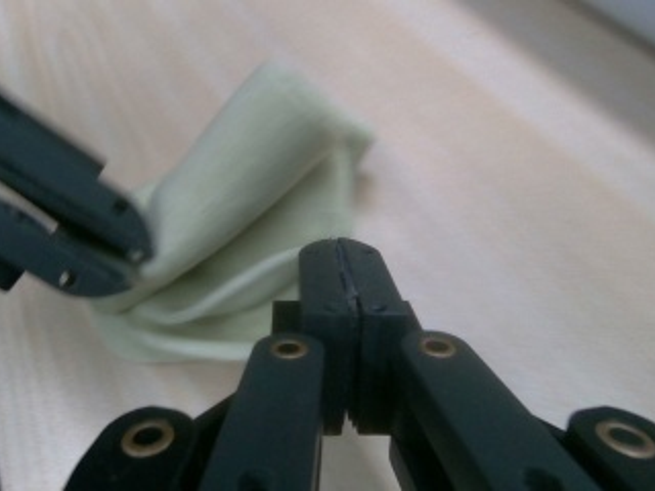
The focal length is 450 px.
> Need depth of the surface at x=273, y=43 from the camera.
19 centimetres
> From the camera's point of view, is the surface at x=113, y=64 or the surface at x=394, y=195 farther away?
the surface at x=113, y=64
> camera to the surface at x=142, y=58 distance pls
19 centimetres
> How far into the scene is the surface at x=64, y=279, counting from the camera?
9 centimetres
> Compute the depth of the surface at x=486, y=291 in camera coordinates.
13 centimetres
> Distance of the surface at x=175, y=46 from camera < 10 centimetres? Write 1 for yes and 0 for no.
0
